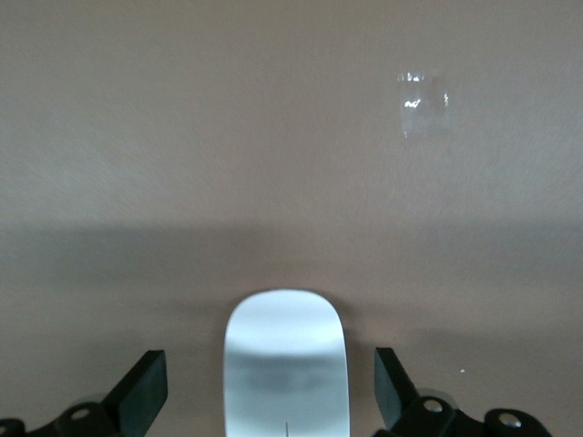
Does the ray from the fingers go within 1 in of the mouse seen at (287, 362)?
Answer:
Yep.
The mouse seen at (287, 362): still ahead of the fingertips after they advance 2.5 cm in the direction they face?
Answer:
Nope.
